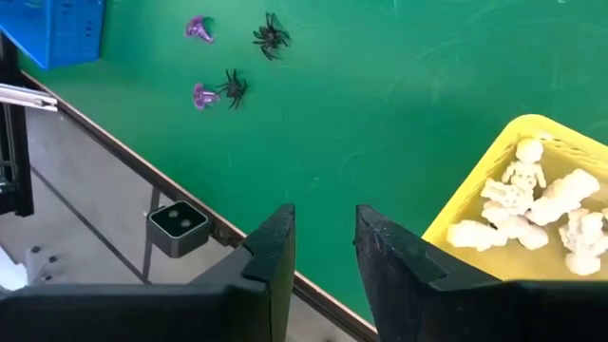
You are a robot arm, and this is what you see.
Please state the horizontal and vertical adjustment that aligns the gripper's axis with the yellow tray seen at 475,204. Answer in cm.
9.3 to the right, 2.9 down
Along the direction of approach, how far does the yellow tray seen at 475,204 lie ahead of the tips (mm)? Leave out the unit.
69
